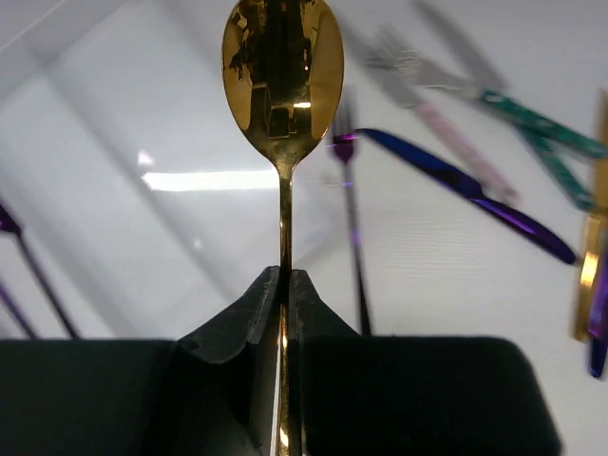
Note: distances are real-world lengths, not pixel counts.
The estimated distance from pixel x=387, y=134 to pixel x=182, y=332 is 23.6 cm.
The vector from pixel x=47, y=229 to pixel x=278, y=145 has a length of 27.7 cm.
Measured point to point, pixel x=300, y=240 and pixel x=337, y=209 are 4.1 cm apart.
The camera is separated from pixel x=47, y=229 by 30.3 cm.
